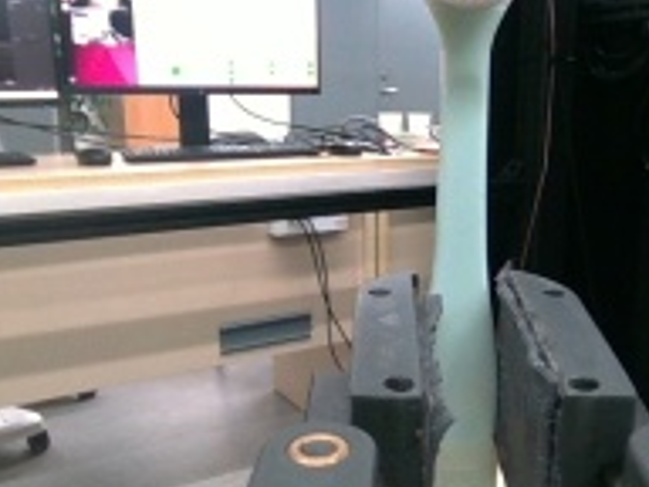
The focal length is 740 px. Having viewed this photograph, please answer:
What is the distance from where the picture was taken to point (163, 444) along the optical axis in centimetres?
186.6

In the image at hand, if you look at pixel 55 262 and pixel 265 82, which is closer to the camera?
pixel 55 262

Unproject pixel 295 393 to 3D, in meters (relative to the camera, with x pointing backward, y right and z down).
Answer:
(-2.063, -0.078, 0.426)

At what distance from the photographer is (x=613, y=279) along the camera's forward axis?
148.7 centimetres

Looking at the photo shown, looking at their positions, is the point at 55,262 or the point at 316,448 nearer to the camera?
the point at 316,448

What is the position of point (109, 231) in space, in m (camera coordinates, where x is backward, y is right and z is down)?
(-1.104, -0.310, -0.015)

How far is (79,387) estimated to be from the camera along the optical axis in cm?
142.4

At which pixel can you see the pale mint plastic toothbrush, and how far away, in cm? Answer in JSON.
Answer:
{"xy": [458, 228], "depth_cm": 10.9}

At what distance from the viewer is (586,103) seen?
1.44 meters

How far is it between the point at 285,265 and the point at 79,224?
1.849ft

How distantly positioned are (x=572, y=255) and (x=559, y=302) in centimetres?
147.9

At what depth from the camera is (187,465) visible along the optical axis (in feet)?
5.75

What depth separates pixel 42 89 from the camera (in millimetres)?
1676

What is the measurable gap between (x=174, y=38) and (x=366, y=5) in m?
1.84

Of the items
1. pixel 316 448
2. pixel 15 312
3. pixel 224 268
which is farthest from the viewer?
pixel 224 268

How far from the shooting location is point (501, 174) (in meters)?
1.45

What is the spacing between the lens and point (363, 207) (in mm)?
1300

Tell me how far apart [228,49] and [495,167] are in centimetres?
72.3
